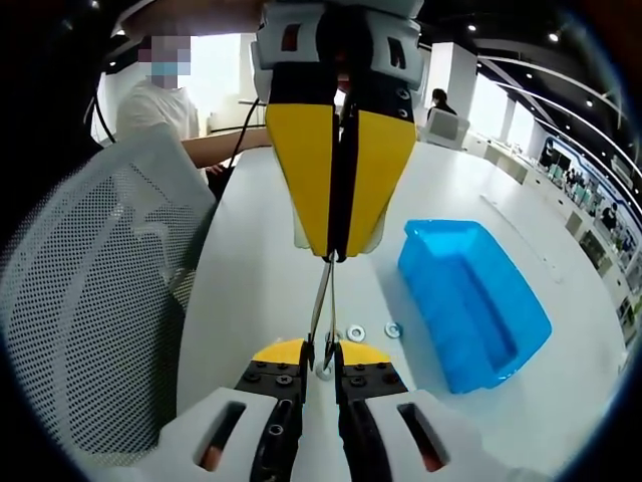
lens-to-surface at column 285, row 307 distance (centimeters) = 17.6
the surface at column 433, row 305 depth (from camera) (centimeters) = 15.7
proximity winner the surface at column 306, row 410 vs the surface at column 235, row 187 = surface at column 306, row 410
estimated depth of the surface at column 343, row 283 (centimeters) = 20.1
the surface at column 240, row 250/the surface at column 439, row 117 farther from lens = surface at column 439, row 117
